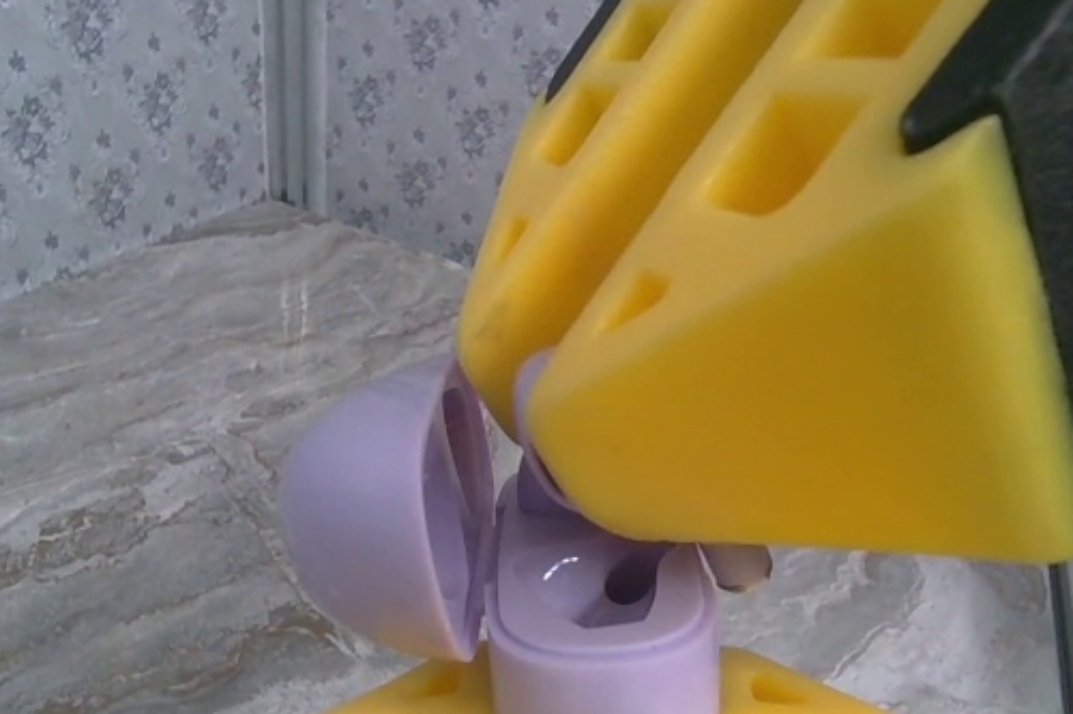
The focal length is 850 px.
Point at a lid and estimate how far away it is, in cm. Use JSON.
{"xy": [389, 522], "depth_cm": 6.5}
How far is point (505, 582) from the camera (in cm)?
7.3
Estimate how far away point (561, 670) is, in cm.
6.5
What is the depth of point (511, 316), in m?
0.080
